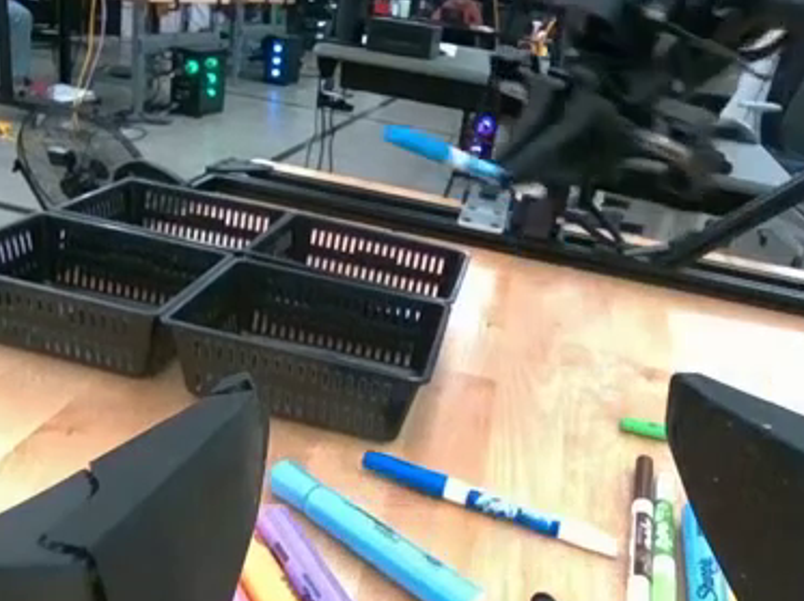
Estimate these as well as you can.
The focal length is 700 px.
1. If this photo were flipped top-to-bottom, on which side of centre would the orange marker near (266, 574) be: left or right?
Left
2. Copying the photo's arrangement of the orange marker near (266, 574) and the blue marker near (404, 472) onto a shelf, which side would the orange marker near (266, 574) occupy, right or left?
Left
